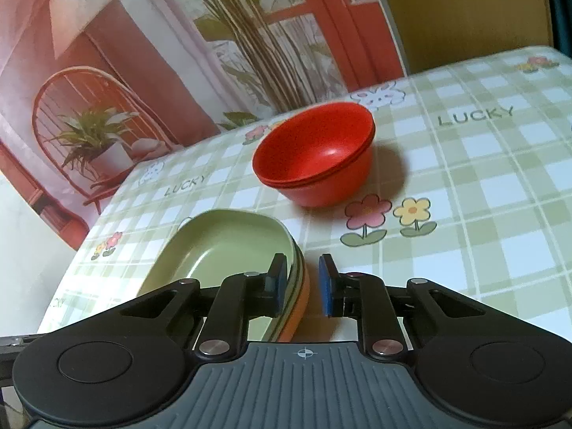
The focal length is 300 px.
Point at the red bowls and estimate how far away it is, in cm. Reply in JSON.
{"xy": [315, 157], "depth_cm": 31.5}
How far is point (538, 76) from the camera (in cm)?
27.6
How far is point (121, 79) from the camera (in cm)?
49.6
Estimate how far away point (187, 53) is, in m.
0.469
